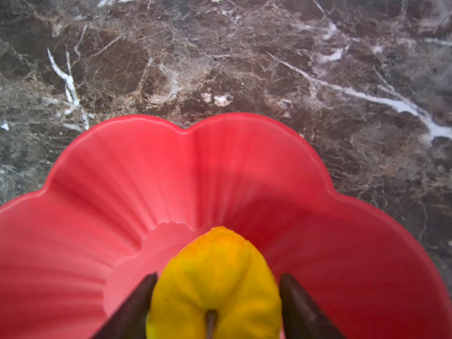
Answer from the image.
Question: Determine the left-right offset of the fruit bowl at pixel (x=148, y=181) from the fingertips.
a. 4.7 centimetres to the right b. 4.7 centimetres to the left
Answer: b. 4.7 centimetres to the left

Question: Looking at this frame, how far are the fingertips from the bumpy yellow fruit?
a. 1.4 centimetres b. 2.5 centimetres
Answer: b. 2.5 centimetres

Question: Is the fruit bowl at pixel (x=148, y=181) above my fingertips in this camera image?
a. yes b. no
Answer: a. yes

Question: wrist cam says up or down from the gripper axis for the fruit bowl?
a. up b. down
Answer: a. up

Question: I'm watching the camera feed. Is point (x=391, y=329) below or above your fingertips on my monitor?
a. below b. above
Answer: a. below

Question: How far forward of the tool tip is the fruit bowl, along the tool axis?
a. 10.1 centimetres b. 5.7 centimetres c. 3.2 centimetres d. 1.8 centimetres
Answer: b. 5.7 centimetres

